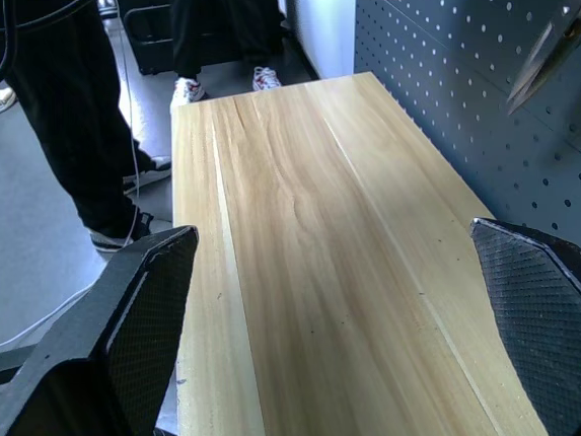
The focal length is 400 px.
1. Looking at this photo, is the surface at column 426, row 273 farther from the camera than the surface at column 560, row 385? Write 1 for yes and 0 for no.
1
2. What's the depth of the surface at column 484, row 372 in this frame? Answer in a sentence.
Its depth is about 26.6 cm.
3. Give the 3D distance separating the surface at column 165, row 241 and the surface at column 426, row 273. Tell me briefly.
Approximately 28.0 cm.
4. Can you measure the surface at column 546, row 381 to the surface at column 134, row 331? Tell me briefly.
About 7.5 cm, straight-line.
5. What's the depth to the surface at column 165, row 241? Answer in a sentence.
The surface at column 165, row 241 sits about 8.7 cm away.
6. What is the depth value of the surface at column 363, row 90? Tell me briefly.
55.9 cm or so.
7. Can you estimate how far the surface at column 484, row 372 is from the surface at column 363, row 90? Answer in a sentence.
That's roughly 40.9 cm.
